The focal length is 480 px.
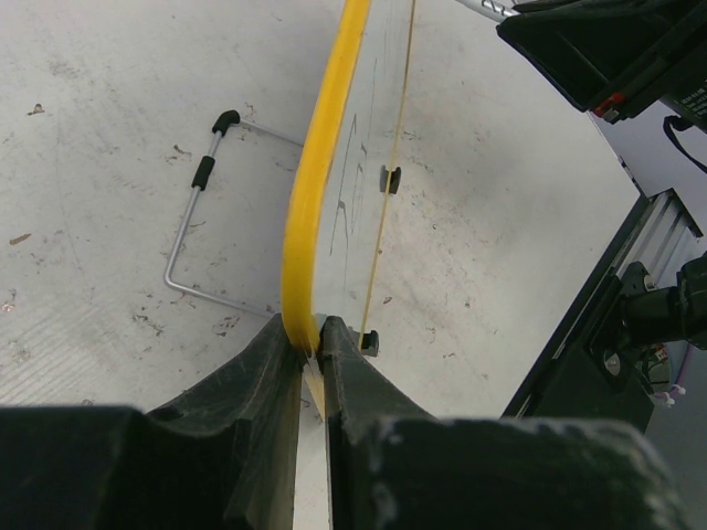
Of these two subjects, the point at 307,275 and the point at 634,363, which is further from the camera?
the point at 634,363

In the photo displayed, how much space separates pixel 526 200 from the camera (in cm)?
57.3

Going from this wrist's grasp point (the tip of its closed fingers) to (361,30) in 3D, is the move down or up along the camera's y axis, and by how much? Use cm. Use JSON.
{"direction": "up", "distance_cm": 7.4}

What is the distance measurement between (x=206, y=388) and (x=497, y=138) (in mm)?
557

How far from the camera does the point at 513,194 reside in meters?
0.561

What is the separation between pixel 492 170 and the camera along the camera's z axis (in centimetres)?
55.5

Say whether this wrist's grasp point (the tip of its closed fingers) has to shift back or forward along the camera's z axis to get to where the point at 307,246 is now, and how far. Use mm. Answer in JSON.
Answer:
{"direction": "back", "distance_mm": 56}

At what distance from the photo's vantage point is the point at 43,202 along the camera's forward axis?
292 mm

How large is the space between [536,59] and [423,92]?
0.707 feet

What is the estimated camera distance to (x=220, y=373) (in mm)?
94

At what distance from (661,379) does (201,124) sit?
605mm

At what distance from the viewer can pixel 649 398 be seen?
1.925ft

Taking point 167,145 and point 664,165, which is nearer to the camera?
point 167,145

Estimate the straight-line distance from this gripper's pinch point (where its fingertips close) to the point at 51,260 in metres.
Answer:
0.222

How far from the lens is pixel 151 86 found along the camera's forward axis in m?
0.356

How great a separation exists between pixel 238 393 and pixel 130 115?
12.69 inches

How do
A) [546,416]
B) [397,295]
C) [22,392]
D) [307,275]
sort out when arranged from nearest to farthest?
[307,275]
[22,392]
[397,295]
[546,416]

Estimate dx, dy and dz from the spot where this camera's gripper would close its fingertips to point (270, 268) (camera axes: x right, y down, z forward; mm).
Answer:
(-51, -16, 217)

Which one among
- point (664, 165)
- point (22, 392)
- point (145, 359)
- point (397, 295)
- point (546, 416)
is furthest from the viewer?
point (664, 165)

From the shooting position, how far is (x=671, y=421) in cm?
60.1

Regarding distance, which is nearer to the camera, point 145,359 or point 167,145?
point 145,359

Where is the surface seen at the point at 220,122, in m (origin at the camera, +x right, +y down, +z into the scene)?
(-0.107, -0.114, 0.377)

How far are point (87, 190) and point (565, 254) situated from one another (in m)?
0.511

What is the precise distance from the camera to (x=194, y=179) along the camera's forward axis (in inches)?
13.83

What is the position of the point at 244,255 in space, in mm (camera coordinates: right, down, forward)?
(-83, -7, 357)

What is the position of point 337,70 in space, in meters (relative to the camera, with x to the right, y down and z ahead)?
(-0.004, -0.043, 0.107)

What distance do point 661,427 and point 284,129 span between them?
21.90 inches
